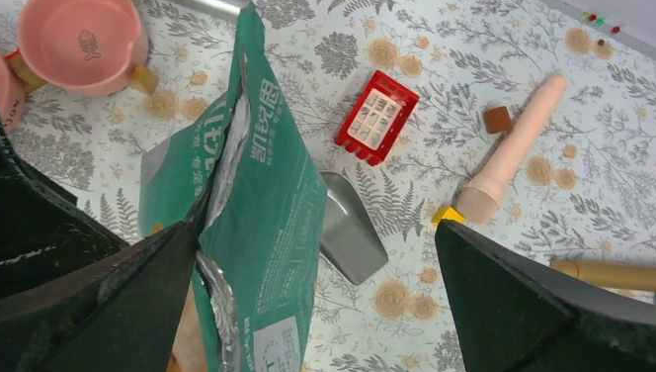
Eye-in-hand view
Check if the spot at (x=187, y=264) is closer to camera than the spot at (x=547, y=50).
Yes.
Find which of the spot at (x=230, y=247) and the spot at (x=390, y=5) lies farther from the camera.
The spot at (x=390, y=5) is deeper.
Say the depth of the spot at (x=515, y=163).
About 53.8cm.
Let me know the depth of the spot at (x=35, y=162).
Maybe 47.9cm.
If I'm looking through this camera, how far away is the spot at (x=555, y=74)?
Around 57.9cm.
